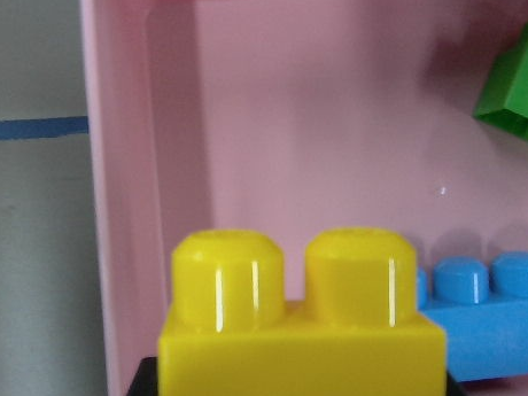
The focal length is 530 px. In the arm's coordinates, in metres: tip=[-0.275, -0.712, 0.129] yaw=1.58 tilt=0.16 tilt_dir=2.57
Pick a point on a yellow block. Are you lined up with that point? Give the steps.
Yellow block: at (302, 365)
Spot straight below the gripper: (294, 373)
Offset right in the image ~ -0.003 m
Offset up in the image ~ 0.014 m
Image right, in the arm's axes = (cos(yaw), sin(yaw)) = (cos(1.58), sin(1.58)) = (-0.009, 1.000)
Image up, in the arm's axes = (-sin(yaw), cos(yaw)) = (-1.000, -0.009)
Move = offset right * image right + offset up * image up = -0.003 * (-0.009, 1.000) + 0.014 * (-1.000, -0.009) = (-0.014, -0.003) m
Target = tip + move = (-0.275, -0.712) + (-0.014, -0.003) = (-0.289, -0.715) m
Distance to move = sqrt((-0.014)**2 + (-0.003)**2) = 0.014 m
Lined up (within 0.02 m)? 0.014 < 0.02, so yes
